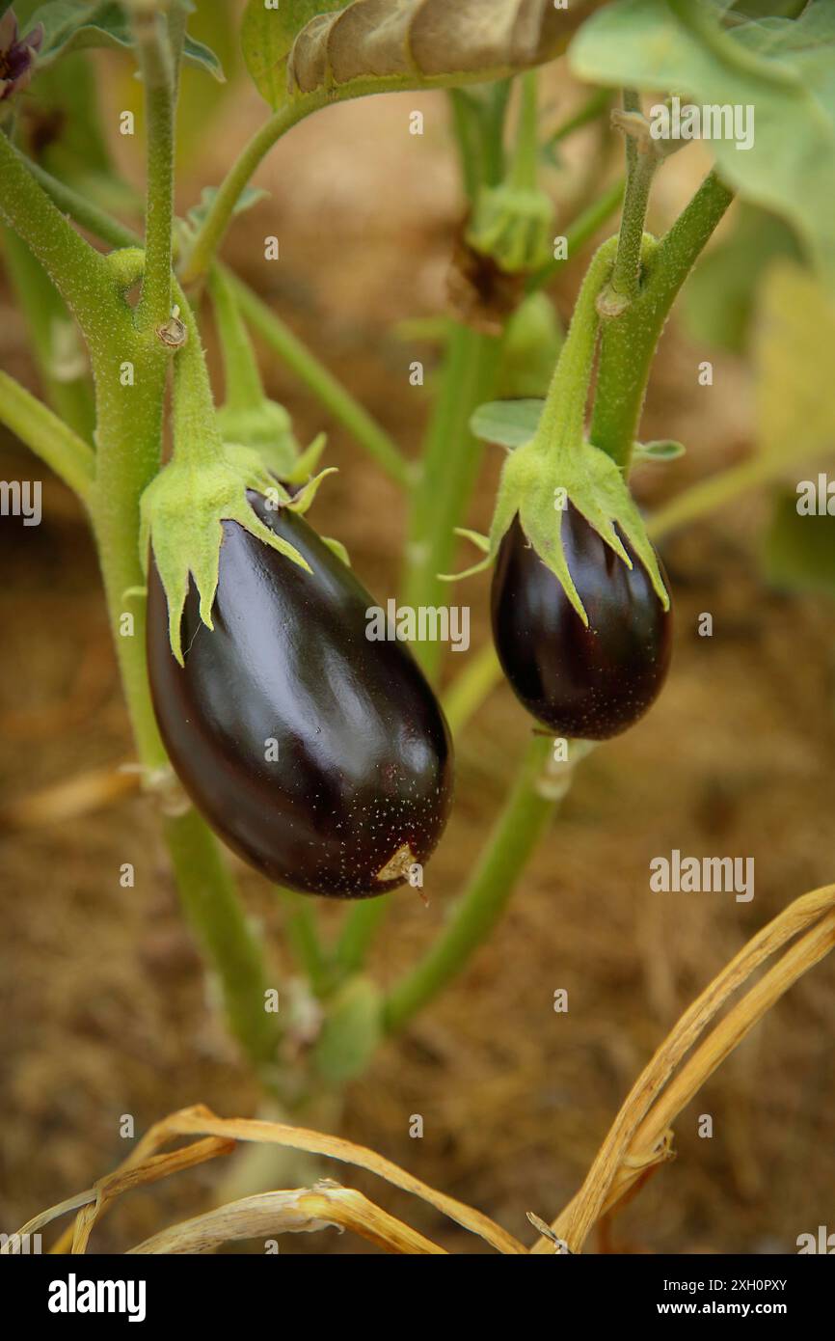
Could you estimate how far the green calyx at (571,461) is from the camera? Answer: Approximately 60.0 cm
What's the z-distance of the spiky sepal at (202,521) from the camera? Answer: Approximately 58.2 cm
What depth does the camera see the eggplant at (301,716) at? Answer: Approximately 57.5 cm
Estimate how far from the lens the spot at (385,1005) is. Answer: Approximately 88.3 cm
